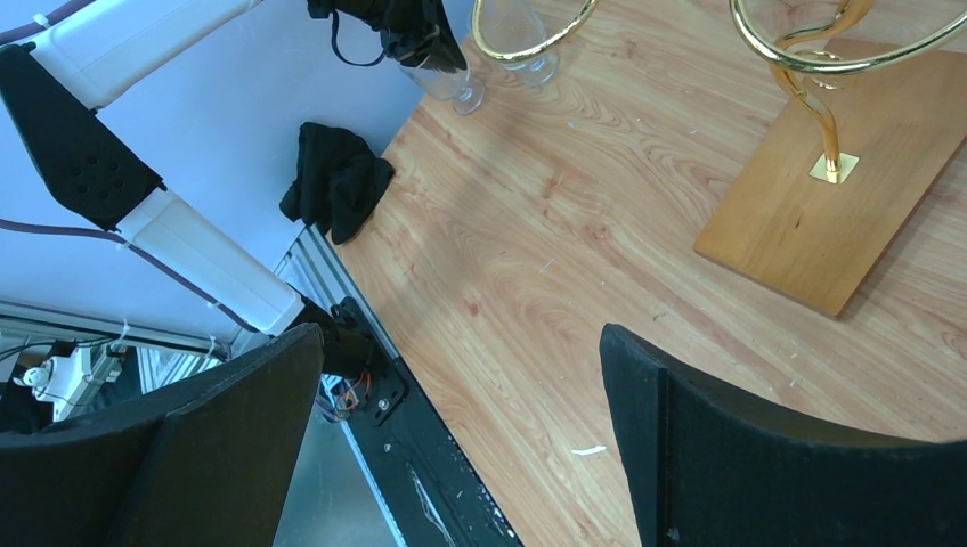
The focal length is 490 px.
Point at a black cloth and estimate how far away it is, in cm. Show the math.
Pixel: (340, 185)
Edges: (307, 225), (356, 134)
Apparent size = sqrt((356 - 307)**2 + (225 - 134)**2) = 103 px
Actual size ~ 16.4 cm
Distance from the camera = focal length * actual size / apparent size = 490 * 16.4 / 103 = 78.0 cm
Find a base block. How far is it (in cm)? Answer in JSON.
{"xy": [801, 230], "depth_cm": 38.2}
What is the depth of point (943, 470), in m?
0.04
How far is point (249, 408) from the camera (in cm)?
10.2
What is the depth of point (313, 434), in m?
0.69
